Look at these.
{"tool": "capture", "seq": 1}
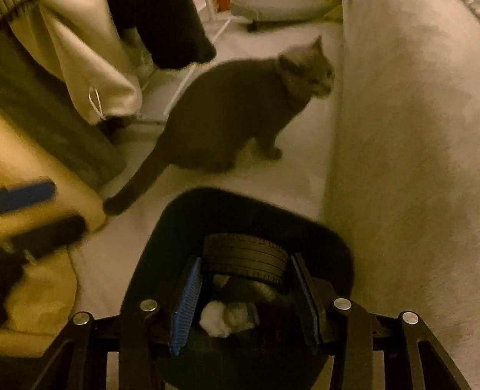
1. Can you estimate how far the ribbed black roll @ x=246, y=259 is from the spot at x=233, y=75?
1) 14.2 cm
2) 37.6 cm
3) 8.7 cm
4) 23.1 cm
2) 37.6 cm
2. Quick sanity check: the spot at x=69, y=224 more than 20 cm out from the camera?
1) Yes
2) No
2) No
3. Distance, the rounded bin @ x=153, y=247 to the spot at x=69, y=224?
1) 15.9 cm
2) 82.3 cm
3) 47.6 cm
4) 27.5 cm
1) 15.9 cm
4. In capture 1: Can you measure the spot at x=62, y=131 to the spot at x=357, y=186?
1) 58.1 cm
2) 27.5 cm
1) 58.1 cm
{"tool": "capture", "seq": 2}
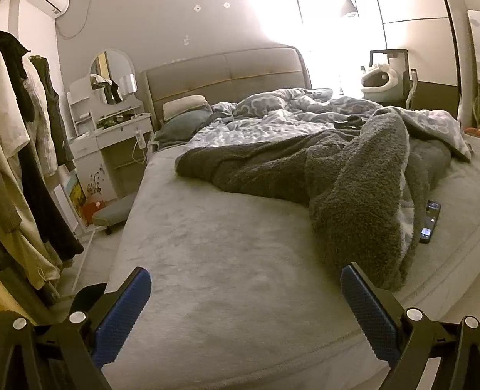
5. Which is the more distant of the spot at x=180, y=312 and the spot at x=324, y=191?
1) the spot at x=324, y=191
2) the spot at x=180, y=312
1) the spot at x=324, y=191
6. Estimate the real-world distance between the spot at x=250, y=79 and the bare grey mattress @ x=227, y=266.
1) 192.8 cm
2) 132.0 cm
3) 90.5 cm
1) 192.8 cm
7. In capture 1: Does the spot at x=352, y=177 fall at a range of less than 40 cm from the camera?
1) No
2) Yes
2) Yes
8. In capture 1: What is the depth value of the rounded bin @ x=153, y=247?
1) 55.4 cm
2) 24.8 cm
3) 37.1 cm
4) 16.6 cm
2) 24.8 cm
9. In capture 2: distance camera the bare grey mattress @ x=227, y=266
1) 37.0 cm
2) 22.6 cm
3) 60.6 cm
1) 37.0 cm
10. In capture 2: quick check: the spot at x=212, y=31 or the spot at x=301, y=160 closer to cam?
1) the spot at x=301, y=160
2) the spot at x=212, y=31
1) the spot at x=301, y=160
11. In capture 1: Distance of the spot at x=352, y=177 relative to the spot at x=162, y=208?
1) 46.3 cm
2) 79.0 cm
1) 46.3 cm
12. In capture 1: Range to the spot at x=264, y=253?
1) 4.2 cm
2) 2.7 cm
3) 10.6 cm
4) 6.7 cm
3) 10.6 cm
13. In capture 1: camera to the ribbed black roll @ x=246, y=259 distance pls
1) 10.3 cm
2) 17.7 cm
1) 10.3 cm
